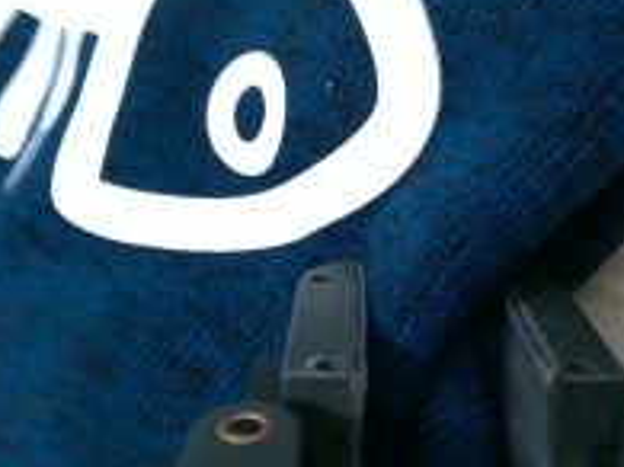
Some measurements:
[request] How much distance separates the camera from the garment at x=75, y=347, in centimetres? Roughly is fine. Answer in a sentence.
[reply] From the viewpoint of this photo, the garment at x=75, y=347 is 11 centimetres away.
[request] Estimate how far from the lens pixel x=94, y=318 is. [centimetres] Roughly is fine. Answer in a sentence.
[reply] The range from the camera to pixel x=94, y=318 is 11 centimetres.
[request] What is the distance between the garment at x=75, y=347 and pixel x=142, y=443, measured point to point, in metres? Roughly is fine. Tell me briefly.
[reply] Straight-line distance, the garment at x=75, y=347 to pixel x=142, y=443: 0.02 metres.
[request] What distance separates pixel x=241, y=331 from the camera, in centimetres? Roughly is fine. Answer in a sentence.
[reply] Seen from the camera, pixel x=241, y=331 lies at a depth of 10 centimetres.
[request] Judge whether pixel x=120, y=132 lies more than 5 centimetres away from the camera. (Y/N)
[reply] Y
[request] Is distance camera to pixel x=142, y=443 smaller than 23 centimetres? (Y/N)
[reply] Y
